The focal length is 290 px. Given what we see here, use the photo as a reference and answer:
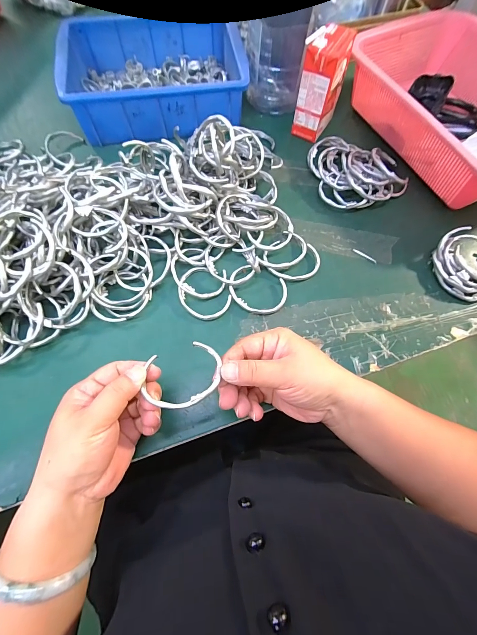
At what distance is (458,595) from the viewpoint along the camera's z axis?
0.14 metres

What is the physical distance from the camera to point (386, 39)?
1.362 ft

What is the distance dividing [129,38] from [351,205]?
41.8 centimetres

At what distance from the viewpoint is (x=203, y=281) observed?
1.134ft

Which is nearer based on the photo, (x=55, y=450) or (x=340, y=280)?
(x=55, y=450)

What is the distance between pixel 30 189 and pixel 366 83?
17.69 inches

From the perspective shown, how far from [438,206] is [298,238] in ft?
0.69

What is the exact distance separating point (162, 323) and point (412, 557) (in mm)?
274

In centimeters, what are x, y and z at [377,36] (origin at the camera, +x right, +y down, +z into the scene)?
(19.4, -39.1, 40.5)

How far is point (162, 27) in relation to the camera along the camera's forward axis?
0.43 metres

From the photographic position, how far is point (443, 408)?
3.280 feet

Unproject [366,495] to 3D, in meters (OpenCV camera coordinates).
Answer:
(0.095, 0.132, 0.216)

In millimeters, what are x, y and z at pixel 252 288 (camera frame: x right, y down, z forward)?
(17, -35, 345)

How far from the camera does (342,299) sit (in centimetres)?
34.2

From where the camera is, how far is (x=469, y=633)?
0.13m

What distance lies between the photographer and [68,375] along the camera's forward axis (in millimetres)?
302

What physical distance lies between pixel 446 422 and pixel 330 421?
10.7 centimetres

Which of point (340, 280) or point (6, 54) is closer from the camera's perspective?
point (340, 280)

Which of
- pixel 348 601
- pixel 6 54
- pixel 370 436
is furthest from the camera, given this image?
pixel 6 54

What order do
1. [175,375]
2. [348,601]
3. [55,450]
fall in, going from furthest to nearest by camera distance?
[175,375] → [55,450] → [348,601]

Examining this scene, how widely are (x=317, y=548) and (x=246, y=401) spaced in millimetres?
110

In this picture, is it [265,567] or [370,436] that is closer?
[265,567]

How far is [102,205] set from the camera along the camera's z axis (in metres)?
0.31
